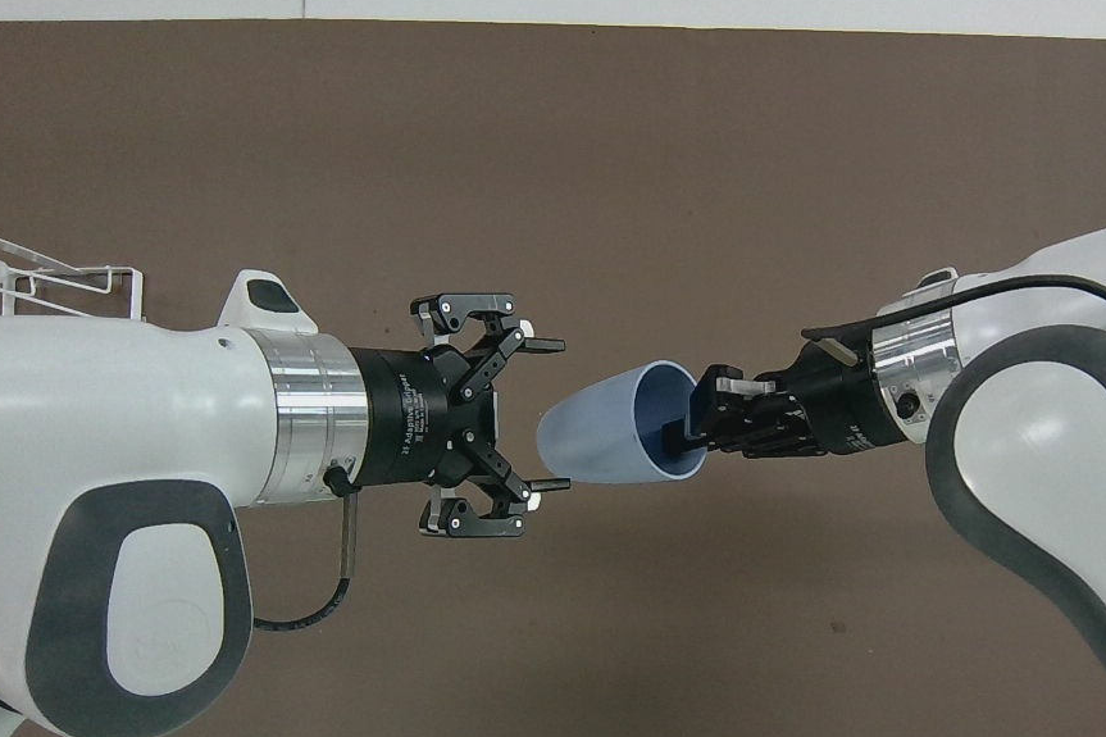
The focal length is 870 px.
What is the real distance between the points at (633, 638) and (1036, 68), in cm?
69.8
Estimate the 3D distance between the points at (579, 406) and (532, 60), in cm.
47.1
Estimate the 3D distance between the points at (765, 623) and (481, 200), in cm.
50.5
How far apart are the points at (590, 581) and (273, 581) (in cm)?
30.0
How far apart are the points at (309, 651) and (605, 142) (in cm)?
57.2
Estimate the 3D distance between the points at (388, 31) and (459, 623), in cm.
59.7
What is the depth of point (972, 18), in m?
0.889
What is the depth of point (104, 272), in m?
0.852
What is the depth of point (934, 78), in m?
0.886
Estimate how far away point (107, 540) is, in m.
0.334
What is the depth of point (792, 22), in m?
0.887
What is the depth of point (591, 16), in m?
0.887
